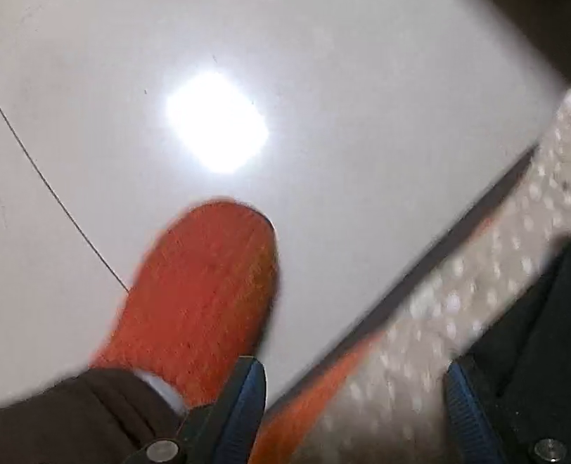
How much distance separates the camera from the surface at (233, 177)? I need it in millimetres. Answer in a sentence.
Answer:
It's about 432 mm away.
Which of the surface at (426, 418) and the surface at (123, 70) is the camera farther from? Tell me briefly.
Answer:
Farther: the surface at (123, 70)
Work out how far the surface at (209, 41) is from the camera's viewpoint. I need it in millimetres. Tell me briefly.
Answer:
Depth: 445 mm.
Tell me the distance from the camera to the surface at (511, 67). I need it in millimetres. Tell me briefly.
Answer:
466 mm.
